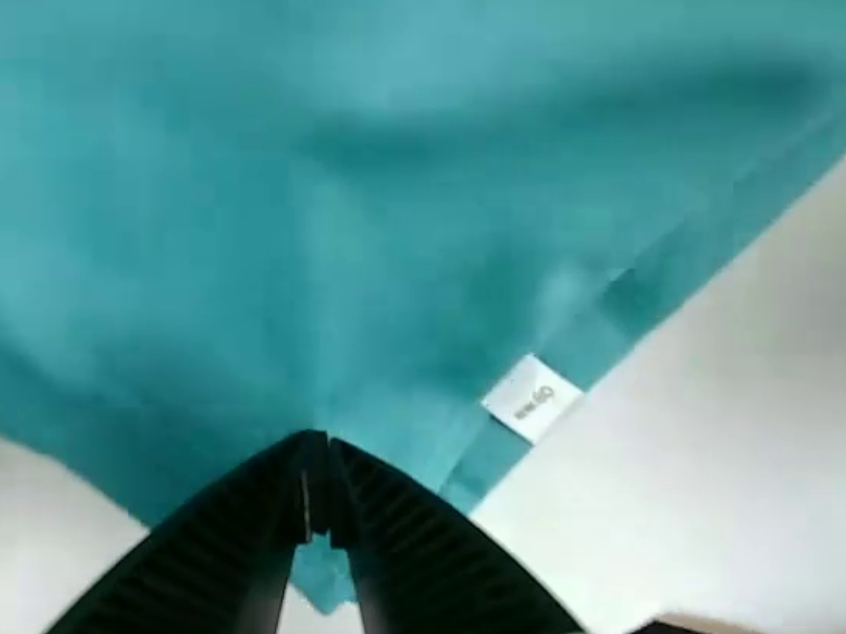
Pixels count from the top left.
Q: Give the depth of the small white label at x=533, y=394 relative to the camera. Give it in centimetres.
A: 13.7 cm
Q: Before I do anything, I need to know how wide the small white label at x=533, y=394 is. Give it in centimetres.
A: 1.4 cm
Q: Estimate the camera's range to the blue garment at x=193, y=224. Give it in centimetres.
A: 11.7 cm
